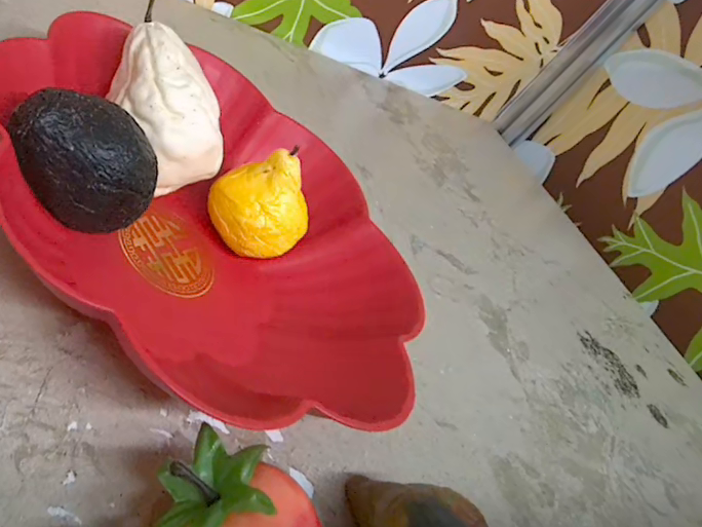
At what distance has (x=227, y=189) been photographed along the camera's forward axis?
382 millimetres

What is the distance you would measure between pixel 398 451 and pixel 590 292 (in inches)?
15.60

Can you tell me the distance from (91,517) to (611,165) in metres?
0.804

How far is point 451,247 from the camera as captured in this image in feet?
2.016

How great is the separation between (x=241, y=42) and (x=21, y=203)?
386mm

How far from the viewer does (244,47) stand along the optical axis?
24.21 inches

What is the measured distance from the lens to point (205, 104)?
1.163 feet

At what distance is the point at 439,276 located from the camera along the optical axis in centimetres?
56.3

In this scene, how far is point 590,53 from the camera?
3.063 feet

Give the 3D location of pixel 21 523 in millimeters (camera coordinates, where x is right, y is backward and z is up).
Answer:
(-112, -230, -84)

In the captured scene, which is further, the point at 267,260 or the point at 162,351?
the point at 267,260

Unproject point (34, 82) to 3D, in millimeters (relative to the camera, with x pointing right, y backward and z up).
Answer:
(-157, -315, 84)

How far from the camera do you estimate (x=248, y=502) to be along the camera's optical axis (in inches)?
9.50

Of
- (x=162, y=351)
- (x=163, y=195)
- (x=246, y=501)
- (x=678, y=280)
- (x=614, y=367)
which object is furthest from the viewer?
(x=678, y=280)

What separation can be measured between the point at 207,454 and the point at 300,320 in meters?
0.150

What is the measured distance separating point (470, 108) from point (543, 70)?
0.310 ft

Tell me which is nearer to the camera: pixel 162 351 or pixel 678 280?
pixel 162 351

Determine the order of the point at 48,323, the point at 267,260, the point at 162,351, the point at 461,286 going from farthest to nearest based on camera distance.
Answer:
the point at 461,286
the point at 267,260
the point at 162,351
the point at 48,323

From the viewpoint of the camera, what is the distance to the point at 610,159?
931 mm

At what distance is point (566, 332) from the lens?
64.8 centimetres

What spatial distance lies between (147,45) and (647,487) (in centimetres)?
42.8

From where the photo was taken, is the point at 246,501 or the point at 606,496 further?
the point at 606,496

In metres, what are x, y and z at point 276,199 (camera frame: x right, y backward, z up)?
(-0.041, -0.383, 0.032)
